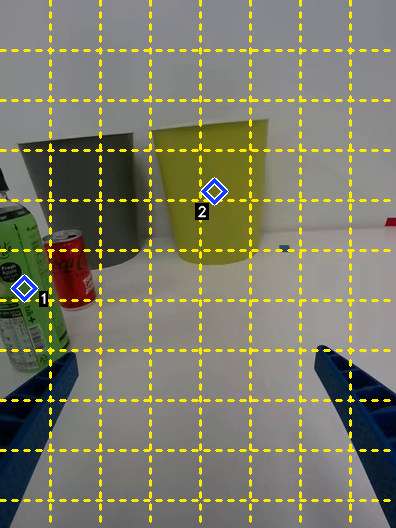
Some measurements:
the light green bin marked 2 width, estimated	170 millimetres
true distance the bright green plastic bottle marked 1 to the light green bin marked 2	310 millimetres
